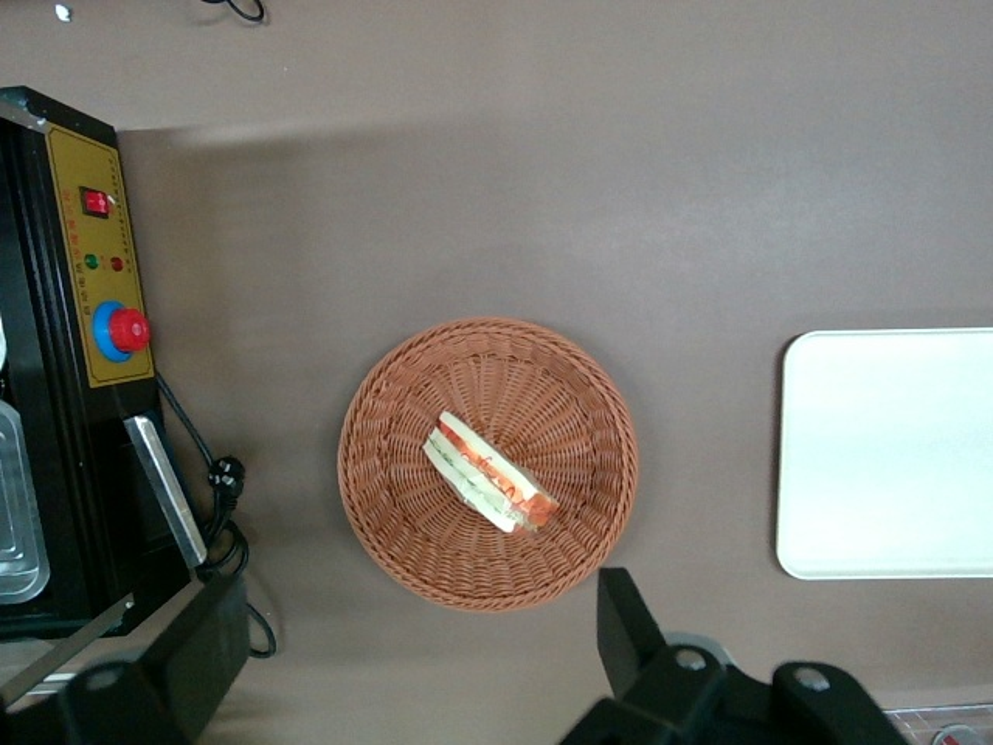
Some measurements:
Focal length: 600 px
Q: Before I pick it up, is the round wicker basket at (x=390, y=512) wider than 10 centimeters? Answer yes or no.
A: Yes.
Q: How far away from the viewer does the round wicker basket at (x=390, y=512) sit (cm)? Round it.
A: 63 centimeters.
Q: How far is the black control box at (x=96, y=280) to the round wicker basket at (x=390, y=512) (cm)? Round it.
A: 35 centimeters.
